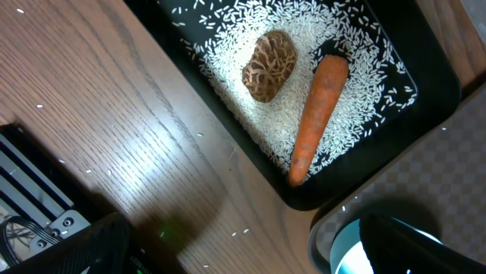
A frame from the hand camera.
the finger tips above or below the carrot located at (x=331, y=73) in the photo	below
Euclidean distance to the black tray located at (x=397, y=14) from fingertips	9.2 in
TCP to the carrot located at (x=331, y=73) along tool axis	6.0 in
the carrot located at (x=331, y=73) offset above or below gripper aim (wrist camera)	up by 1.0 in
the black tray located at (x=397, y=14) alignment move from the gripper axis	right by 5.4 in, up by 2.9 in
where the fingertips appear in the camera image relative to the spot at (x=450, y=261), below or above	above
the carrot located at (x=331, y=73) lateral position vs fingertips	right by 3.1 in
